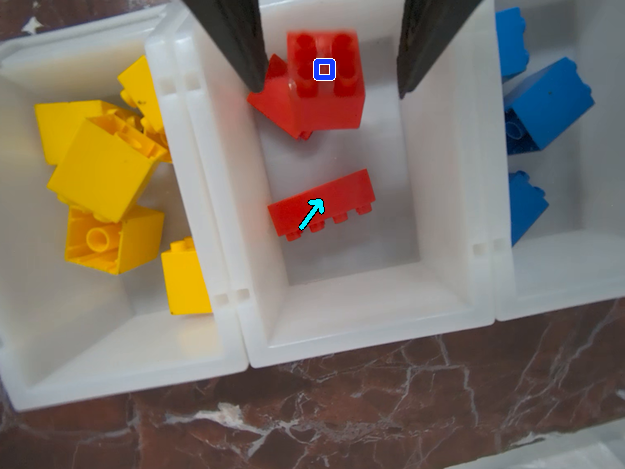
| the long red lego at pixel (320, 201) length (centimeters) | 6.3 |
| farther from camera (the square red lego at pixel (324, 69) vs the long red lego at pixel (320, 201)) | long red lego |
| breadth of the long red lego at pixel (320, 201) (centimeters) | 1.9 |
